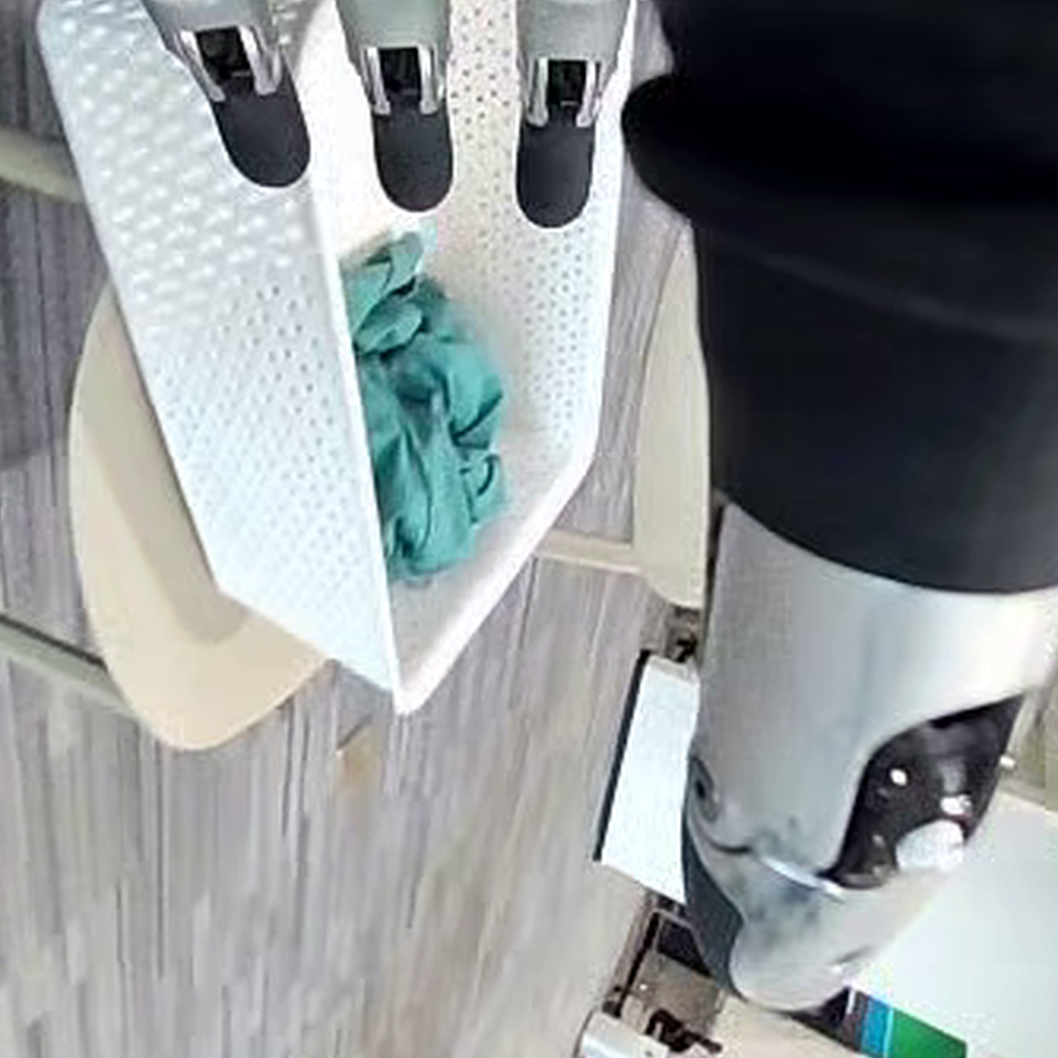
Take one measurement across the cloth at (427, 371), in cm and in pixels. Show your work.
Physical size ≈ 19.5 cm
Endpoints: (407, 235), (457, 561)
Size in the image = √((457 − 407)² + (561 − 235)²) = 330 px
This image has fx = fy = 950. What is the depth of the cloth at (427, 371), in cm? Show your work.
Depth = focal length × physical size / size in the image = 950 × 19.5 / 330 = 56.1 cm
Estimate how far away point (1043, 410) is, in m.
0.062
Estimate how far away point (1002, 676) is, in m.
0.082
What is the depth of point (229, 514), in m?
0.467
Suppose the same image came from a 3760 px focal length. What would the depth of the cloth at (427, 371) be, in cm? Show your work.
Depth = focal length × physical size / size in the image = 3760 × 19.5 / 330 = 222.2 cm
